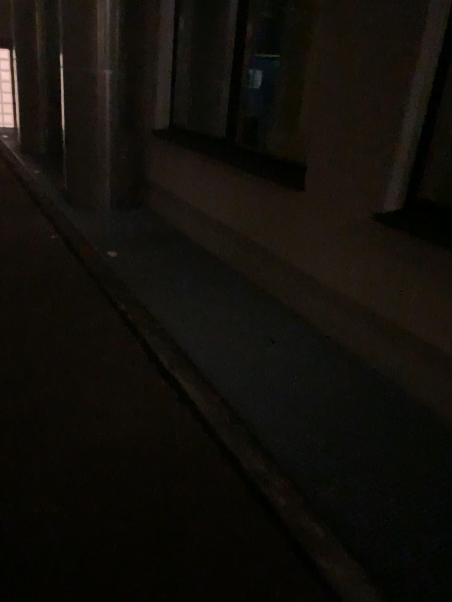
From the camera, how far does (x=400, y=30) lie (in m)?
2.42

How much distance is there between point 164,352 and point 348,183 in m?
1.40

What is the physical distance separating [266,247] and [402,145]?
4.41 ft

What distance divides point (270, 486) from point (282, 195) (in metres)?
2.08

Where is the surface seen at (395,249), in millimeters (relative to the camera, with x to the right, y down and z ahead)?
(878, -233, 2596)

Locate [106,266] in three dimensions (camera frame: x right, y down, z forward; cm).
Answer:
(-90, -22, 382)

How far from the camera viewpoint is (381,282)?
2.70m

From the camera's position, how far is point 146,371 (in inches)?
102

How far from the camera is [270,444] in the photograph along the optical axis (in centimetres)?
212

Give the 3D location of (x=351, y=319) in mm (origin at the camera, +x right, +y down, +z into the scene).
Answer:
(735, 149, 2949)

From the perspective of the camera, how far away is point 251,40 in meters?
3.99

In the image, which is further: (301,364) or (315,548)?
(301,364)

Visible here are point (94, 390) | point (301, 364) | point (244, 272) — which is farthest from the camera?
point (244, 272)

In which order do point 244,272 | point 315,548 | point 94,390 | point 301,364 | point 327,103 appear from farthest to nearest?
point 244,272
point 327,103
point 301,364
point 94,390
point 315,548

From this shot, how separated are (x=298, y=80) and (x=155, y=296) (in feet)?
6.83

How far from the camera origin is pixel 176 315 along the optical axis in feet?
10.4

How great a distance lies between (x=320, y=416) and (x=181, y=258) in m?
2.14

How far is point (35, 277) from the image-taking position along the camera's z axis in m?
3.59

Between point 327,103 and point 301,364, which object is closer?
point 301,364

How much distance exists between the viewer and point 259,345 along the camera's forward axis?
114 inches

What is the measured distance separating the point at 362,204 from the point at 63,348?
1815 millimetres

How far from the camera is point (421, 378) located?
252 cm
